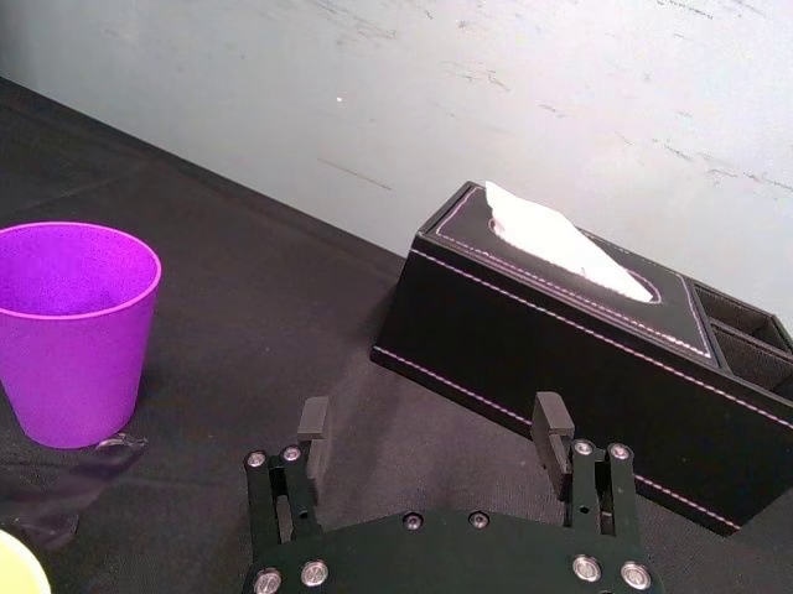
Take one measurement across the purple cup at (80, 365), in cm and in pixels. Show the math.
True size ≈ 9.5 cm
Opposite edges: (80, 223), (80, 446)
Size in pixels = 446 − 223 = 223 px
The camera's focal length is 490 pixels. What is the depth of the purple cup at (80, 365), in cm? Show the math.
Distance from the camera = focal length × true size / size in pixels = 490 × 9.5 / 223 = 20.9 cm
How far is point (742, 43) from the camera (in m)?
0.494
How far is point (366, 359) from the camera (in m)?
0.316
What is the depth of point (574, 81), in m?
0.557
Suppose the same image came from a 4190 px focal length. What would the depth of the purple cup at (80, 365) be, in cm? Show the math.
Distance from the camera = focal length × true size / size in pixels = 4190 × 9.5 / 223 = 178.5 cm
